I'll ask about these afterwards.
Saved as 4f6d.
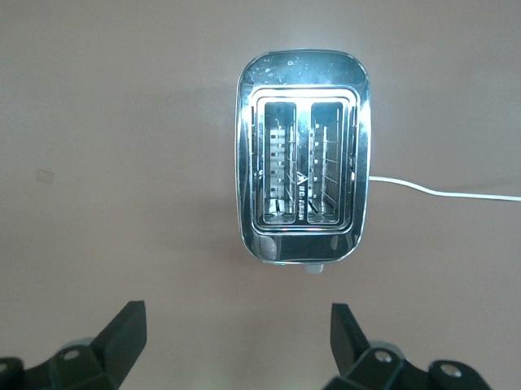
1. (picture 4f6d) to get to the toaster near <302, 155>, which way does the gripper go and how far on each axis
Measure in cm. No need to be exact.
To bring the fingertips to the toaster near <302, 155>, the gripper must move 6cm right, 8cm up and 21cm forward.
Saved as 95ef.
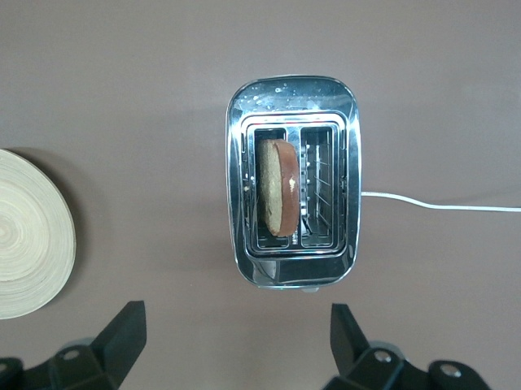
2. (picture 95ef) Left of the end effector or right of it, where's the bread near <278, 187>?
Aligning the TCP with the bread near <278, 187> requires a shift to the right.
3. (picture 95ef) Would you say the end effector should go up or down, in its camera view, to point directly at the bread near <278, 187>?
As shown by the wrist cam, the gripper reaches the bread near <278, 187> in aim by moving up.
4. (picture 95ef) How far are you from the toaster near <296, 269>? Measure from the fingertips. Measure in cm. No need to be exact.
The distance separating the toaster near <296, 269> from the fingertips is 22cm.
